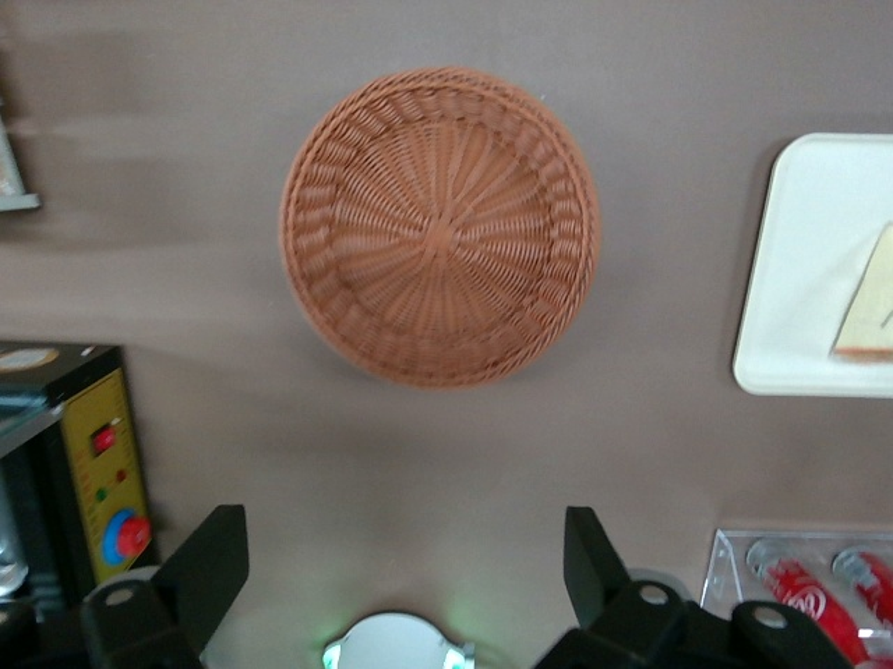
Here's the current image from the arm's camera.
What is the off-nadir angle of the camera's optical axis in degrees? about 18 deg
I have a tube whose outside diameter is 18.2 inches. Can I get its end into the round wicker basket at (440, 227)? no
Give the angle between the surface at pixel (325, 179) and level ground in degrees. about 55 deg
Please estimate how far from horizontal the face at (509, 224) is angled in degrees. about 3 deg
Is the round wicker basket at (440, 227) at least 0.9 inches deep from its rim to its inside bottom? yes
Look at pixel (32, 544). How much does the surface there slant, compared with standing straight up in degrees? about 80 deg
